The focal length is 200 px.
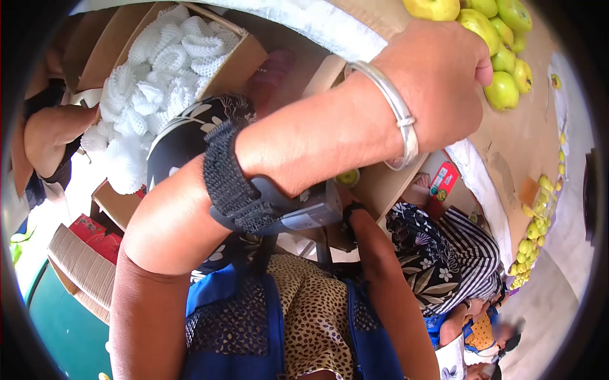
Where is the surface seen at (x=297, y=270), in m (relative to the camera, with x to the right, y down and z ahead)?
(-0.009, 0.125, 0.315)

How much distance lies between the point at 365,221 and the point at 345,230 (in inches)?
4.40

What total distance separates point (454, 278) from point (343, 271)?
0.24m

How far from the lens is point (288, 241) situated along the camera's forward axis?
0.78 meters

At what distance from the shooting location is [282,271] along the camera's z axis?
0.30 m

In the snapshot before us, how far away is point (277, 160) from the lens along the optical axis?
0.232 feet

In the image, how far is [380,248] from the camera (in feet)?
1.05

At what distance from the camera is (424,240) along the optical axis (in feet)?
1.18

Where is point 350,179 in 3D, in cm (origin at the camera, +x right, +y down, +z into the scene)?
(14.9, -5.4, 59.1)

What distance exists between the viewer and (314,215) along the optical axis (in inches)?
4.82

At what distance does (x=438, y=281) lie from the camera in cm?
28.2

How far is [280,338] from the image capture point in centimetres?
14.9

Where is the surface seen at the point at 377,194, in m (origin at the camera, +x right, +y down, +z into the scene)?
(0.195, -0.005, 0.481)

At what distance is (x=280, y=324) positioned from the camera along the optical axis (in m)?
0.16
